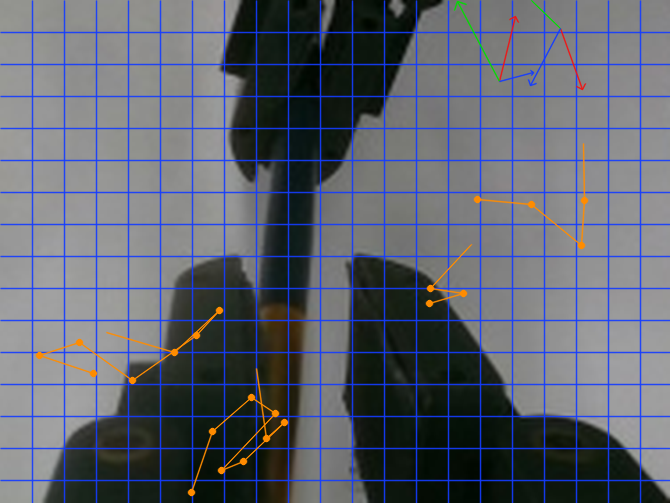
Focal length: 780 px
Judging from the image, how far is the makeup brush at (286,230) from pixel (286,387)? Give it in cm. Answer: 2.7
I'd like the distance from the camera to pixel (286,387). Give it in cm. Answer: 9.4
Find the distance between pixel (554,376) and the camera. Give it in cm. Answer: 20.7
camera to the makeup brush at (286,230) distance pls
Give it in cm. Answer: 11.3
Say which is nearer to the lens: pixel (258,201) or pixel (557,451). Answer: pixel (557,451)
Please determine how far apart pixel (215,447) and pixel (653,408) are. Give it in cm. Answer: 17.0
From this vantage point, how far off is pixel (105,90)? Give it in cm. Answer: 19.5
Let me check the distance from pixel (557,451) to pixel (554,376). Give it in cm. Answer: 13.9
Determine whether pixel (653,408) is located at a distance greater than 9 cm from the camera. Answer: Yes
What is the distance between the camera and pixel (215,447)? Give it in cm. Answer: 7.3
